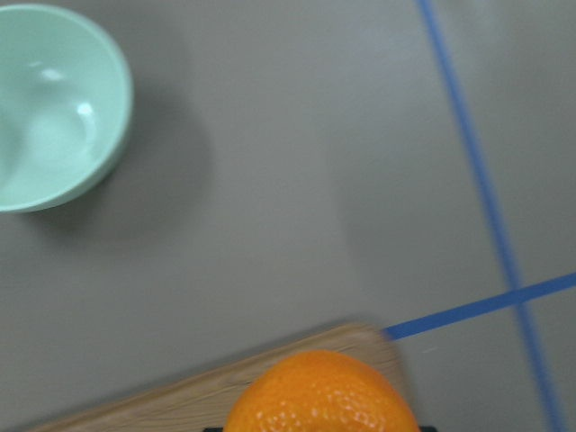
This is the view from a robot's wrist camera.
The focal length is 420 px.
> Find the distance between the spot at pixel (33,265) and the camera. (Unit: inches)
11.4 in
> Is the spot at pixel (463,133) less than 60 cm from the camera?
yes
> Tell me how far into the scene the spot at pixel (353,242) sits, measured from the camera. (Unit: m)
0.315 m
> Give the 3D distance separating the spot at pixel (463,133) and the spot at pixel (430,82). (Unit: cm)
5.1 cm
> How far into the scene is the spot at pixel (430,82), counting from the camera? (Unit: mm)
350 mm
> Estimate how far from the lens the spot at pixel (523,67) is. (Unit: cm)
36.1 cm
